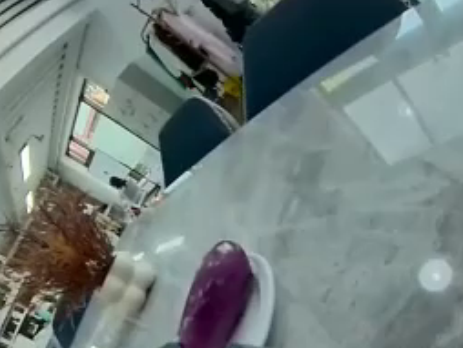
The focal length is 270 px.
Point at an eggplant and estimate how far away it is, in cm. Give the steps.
Position in the image: (223, 281)
Edge pixels: (182, 312), (234, 329)
Span in pixels = √((234 - 182)² + (329 - 312)²) = 55 px
True span ≈ 4.8 cm
Depth = focal length · true span / span in pixels = 270 · 4.8 / 55 = 23.6 cm
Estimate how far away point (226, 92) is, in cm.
332.5
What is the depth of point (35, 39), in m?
2.574
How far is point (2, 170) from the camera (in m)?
3.783
